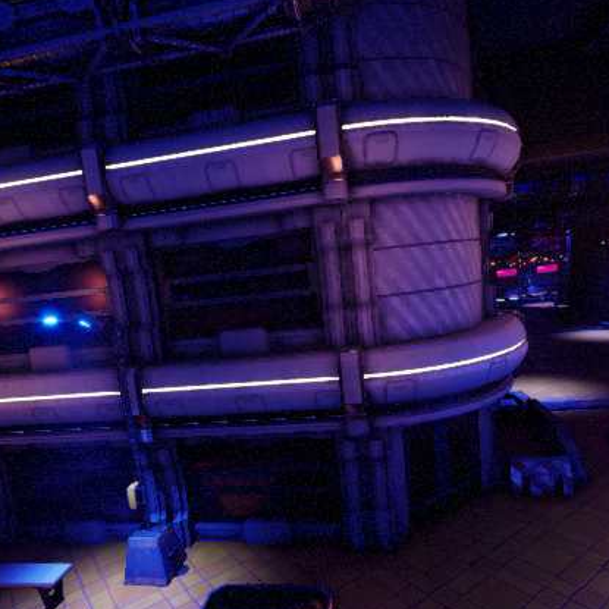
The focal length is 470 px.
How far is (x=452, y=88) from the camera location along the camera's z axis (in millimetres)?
10537

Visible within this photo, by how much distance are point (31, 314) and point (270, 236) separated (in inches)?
257

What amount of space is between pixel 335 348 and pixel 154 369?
3.99m

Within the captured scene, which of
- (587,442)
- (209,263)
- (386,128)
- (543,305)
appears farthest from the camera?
(543,305)

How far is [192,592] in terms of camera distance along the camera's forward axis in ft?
30.8

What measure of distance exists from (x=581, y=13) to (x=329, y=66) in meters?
9.27

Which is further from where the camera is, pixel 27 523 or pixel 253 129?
pixel 27 523

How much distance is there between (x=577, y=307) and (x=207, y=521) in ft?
143

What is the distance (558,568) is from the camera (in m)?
9.10

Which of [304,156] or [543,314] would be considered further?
[543,314]

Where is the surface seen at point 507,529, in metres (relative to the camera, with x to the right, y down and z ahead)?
(4.70, 5.25, 10.62)

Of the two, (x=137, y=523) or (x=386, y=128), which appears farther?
(x=137, y=523)

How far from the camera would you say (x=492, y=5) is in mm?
13134

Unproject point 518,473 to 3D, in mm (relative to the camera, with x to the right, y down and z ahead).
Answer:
(5617, 4472, 12146)

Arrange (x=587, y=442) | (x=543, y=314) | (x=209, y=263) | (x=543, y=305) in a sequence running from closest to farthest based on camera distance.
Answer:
1. (x=209, y=263)
2. (x=587, y=442)
3. (x=543, y=314)
4. (x=543, y=305)

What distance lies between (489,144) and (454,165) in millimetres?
792

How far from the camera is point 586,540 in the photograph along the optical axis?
992cm

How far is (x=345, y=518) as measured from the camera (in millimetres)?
10386

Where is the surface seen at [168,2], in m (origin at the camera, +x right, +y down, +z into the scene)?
(-1.96, -4.27, 7.05)

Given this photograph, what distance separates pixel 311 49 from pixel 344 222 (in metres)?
3.39

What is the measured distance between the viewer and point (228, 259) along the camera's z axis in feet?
35.5

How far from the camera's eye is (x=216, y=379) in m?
9.78

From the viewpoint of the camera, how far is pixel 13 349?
11826 millimetres
